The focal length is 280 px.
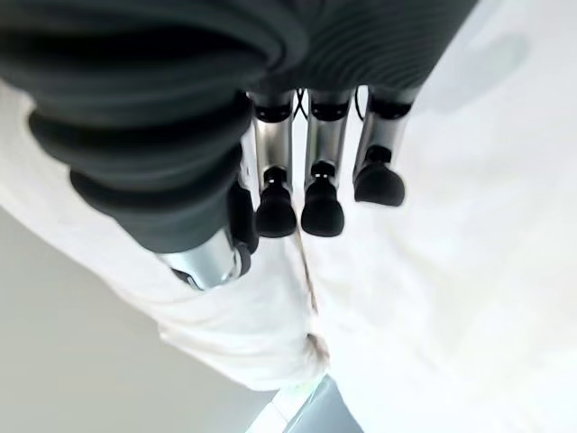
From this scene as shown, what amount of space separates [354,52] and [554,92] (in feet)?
0.398

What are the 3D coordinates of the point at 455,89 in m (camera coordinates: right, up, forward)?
(0.095, 0.074, 0.150)

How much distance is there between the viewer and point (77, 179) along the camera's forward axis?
0.228 feet

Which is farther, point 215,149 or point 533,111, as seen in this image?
point 533,111

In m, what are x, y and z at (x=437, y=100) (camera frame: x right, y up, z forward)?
(0.091, 0.072, 0.159)

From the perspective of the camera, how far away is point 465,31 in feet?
0.435

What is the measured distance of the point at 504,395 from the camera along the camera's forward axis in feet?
0.869

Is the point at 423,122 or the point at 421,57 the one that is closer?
the point at 421,57

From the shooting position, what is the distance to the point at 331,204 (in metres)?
0.122

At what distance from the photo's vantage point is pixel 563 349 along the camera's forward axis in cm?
19.1

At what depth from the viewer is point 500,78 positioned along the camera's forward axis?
0.439 feet

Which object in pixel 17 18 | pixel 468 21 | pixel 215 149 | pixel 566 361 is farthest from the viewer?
pixel 566 361

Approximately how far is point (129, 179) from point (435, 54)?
3.11 inches

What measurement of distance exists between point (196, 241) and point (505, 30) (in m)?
0.158

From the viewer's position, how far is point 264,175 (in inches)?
5.38

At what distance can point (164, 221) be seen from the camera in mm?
78

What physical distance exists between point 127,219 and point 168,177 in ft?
0.064

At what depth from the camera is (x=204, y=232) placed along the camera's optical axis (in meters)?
0.090

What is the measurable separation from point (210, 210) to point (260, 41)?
45 millimetres

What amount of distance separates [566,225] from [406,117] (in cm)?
11.8

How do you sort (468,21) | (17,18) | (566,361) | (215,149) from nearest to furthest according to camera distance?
(17,18) → (215,149) → (468,21) → (566,361)

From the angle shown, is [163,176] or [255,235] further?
[255,235]

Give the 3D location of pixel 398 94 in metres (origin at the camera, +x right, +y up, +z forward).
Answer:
(0.042, 0.047, 0.098)
